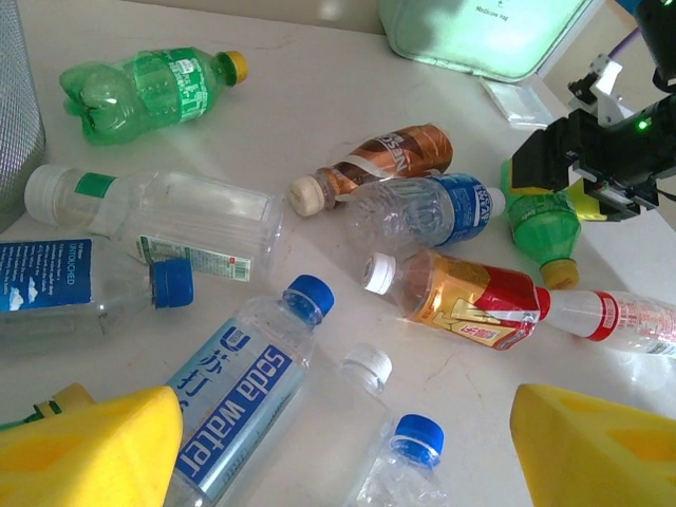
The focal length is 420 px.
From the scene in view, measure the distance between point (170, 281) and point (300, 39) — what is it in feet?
1.347

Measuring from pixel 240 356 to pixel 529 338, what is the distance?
0.270m

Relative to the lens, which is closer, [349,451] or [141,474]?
[141,474]

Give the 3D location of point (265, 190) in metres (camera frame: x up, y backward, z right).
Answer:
(0.056, -0.371, -0.065)

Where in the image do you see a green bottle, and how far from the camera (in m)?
(537, 219), 0.404 m

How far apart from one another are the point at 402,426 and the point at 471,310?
0.099 metres

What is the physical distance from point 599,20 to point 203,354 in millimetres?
836

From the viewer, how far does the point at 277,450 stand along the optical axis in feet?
0.834

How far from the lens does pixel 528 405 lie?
86 millimetres

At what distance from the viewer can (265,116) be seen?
0.427 meters

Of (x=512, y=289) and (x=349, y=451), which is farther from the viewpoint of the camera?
(x=512, y=289)

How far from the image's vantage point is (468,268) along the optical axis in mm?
314

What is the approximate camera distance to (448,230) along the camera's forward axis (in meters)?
0.353

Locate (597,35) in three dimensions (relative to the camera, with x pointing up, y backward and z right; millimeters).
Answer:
(374, -706, 444)

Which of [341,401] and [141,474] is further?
[341,401]

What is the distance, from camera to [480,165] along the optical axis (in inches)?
19.84

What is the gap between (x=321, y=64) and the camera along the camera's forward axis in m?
0.516

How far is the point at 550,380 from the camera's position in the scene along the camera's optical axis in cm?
35.2
